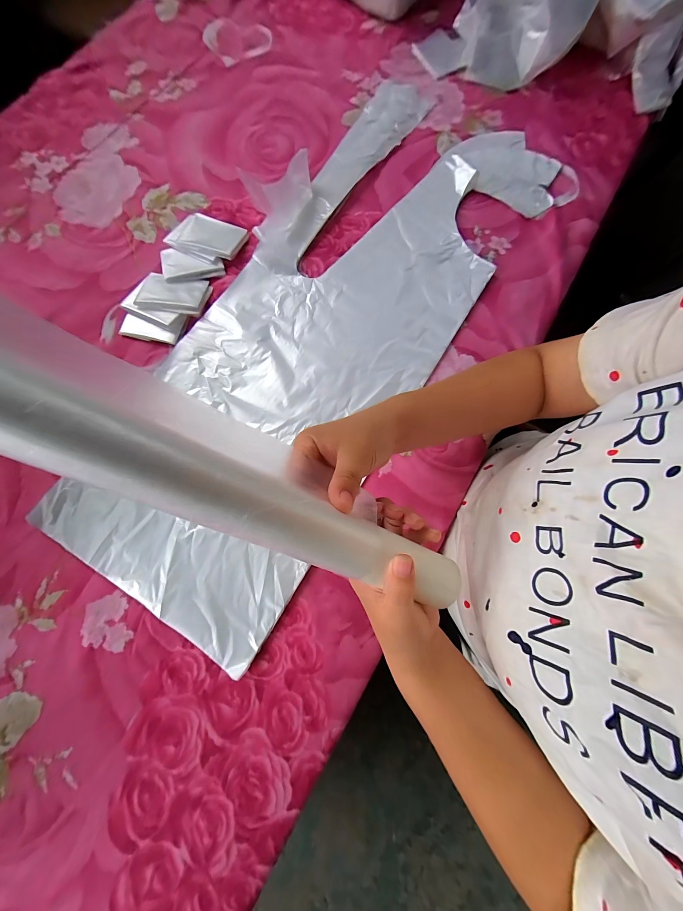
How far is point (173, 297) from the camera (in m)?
0.42
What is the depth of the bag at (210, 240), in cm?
44.7
